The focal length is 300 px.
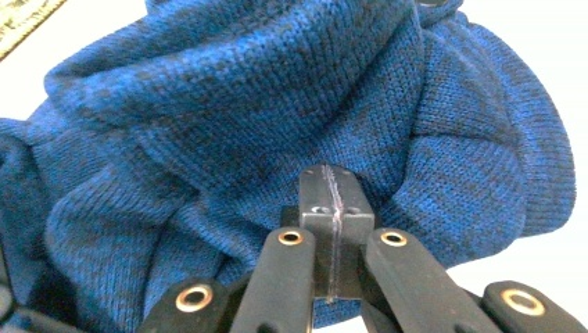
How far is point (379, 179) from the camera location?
0.300ft

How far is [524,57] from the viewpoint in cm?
11.2

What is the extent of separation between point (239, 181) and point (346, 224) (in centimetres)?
4.4

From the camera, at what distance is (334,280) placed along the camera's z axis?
0.256ft

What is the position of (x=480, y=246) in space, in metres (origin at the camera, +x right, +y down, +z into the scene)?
(0.050, 0.021, 0.080)

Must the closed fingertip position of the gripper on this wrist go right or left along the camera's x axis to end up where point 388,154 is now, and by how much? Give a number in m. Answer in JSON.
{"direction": "right", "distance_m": 0.020}

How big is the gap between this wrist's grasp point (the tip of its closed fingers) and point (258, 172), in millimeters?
23

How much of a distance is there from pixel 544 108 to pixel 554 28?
3.5 centimetres

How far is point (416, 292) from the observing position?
54mm

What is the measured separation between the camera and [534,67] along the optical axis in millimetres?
110

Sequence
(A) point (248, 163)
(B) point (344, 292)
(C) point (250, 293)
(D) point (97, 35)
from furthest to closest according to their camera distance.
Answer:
(D) point (97, 35) > (A) point (248, 163) > (B) point (344, 292) > (C) point (250, 293)

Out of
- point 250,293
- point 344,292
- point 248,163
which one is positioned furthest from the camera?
point 248,163

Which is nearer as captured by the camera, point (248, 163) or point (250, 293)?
point (250, 293)

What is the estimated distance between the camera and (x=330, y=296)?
79 mm

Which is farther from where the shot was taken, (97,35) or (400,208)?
(97,35)

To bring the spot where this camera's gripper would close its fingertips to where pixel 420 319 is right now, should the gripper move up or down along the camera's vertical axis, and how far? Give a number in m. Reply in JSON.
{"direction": "down", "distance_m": 0.018}

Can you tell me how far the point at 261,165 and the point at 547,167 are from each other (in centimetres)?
9.7

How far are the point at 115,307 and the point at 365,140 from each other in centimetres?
10.3

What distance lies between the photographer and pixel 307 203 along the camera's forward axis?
0.264 ft

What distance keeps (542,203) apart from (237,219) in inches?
4.08

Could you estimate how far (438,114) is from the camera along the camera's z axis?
9.4cm

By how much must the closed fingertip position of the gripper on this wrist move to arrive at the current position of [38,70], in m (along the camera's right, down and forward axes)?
(-0.194, -0.076, 0.105)

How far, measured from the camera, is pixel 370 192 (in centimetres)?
9.2

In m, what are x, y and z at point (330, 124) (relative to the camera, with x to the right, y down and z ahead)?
(0.012, -0.014, 0.098)

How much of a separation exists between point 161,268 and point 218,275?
22 mm

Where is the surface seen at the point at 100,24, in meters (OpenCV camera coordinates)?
(-0.137, -0.101, 0.212)

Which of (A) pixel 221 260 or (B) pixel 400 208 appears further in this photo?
(A) pixel 221 260
